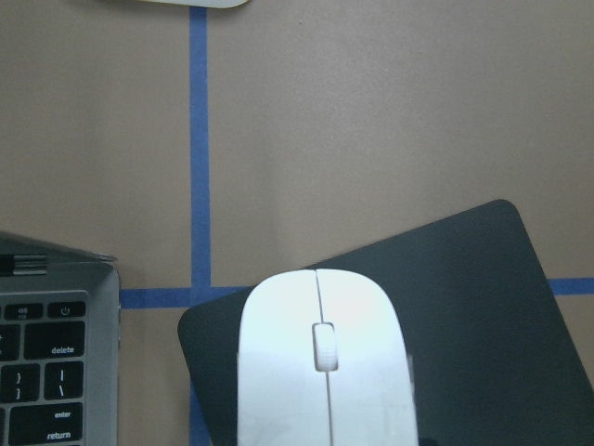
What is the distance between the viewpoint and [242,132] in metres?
0.245

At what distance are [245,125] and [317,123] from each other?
1.67 inches

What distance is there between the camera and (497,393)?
239 mm

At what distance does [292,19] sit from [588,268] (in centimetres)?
23.6

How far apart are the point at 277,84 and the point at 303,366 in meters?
0.176

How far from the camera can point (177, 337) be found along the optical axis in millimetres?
220

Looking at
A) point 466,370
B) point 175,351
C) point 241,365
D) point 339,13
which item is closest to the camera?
point 241,365

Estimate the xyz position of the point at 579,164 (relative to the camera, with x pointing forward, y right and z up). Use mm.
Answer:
(275, 181, 38)

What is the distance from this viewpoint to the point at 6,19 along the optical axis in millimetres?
236

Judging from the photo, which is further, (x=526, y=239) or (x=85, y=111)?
(x=526, y=239)

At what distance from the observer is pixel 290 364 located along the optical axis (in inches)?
5.13

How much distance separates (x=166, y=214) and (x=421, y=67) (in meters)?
0.179

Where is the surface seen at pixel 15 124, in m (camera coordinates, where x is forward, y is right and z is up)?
(0.226, -0.149, 0.053)

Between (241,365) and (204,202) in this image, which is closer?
(241,365)

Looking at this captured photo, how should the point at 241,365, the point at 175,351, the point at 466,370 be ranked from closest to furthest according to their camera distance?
the point at 241,365 < the point at 175,351 < the point at 466,370

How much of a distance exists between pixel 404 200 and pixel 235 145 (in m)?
0.103

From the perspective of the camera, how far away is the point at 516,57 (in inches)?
11.11

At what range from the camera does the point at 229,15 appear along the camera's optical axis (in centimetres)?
25.6

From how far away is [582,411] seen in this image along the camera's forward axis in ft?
0.803

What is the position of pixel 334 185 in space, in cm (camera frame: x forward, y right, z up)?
(24.7, 2.2, 2.3)

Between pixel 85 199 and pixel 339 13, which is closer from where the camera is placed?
pixel 85 199

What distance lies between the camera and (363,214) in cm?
24.7

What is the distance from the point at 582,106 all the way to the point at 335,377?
0.265 meters
